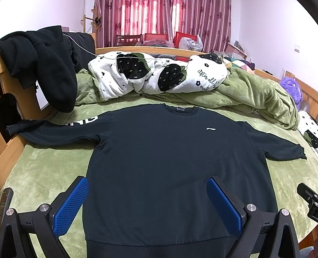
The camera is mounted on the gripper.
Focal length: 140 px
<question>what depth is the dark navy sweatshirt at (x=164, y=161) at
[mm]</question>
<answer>Estimated at 398 mm.</answer>
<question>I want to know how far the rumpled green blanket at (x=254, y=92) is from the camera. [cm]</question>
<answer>Roughly 65.1 cm from the viewpoint.</answer>
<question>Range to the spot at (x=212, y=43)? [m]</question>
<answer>That's 2.104 m.</answer>
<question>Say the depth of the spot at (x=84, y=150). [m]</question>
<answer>0.406 m.</answer>
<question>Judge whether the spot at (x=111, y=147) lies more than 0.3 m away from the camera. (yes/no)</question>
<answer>Yes.</answer>
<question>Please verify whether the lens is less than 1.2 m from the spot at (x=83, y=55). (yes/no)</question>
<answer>Yes.</answer>
